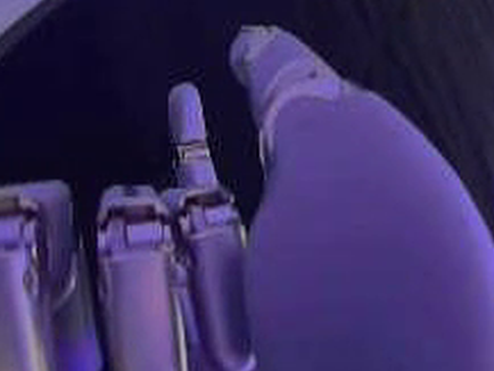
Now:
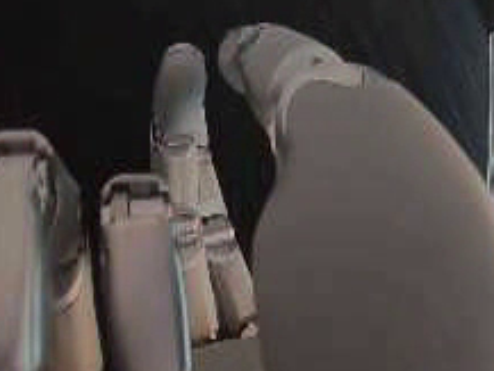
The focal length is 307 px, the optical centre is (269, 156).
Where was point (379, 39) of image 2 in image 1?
[420, 59]
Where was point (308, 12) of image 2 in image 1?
[350, 36]
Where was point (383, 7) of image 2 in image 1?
[423, 27]
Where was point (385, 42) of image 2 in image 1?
[427, 61]
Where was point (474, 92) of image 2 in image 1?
out of view
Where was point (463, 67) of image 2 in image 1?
out of view
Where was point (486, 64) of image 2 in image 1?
out of view
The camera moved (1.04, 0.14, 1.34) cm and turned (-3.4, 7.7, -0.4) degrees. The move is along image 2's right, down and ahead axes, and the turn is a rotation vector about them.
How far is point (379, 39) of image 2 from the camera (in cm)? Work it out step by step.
Same point in image 1: (420, 59)
Lens distortion: too large to triangulate
Depth by eye ≈ 102.2 cm
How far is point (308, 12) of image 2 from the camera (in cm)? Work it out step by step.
Same point in image 1: (350, 36)
Lens distortion: too large to triangulate
Depth by eye ≈ 81.4 cm
